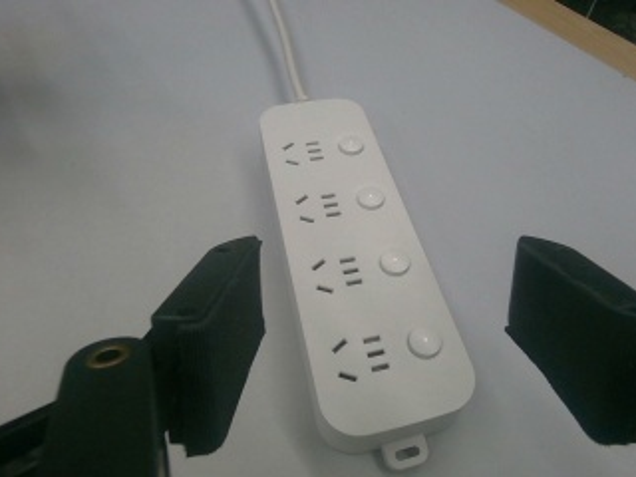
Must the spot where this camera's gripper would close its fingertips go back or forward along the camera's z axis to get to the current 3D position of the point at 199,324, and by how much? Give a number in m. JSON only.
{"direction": "back", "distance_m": 0.043}

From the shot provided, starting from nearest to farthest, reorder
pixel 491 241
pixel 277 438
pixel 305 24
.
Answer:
1. pixel 277 438
2. pixel 491 241
3. pixel 305 24

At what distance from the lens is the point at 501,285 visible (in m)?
0.24

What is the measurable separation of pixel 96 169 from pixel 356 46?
232mm

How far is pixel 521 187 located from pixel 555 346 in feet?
0.73

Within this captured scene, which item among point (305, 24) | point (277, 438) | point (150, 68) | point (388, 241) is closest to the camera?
point (277, 438)

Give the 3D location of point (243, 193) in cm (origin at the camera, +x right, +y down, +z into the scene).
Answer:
(-4.6, -2.8, 27.4)

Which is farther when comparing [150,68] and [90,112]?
[150,68]

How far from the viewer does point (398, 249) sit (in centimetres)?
21.3

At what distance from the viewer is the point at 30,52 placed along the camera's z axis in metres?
0.36

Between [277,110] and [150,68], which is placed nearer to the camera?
[277,110]

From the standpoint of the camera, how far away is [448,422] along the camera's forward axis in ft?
0.58

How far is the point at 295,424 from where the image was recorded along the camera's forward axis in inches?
7.69

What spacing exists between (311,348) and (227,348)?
110 millimetres

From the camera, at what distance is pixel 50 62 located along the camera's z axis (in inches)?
13.77

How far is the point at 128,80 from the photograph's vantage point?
33.8 cm

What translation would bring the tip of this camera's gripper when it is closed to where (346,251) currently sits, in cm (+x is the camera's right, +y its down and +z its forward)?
(0.0, 0.0, 10.1)

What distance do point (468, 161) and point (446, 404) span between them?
180 mm

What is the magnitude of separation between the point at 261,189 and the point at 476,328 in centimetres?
15.2

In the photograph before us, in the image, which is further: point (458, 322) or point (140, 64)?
point (140, 64)

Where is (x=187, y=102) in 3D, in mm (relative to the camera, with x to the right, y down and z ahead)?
(-96, -101, 325)

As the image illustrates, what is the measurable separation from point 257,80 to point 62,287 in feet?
0.67

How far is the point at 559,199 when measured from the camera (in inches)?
10.81

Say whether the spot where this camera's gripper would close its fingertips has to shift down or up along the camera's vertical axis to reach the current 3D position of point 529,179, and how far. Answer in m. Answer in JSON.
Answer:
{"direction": "up", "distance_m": 0.046}

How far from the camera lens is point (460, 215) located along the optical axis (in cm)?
26.6

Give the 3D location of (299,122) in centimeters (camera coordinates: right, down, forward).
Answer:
(-1.1, -7.2, 26.7)

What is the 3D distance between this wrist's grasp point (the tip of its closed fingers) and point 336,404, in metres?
0.08
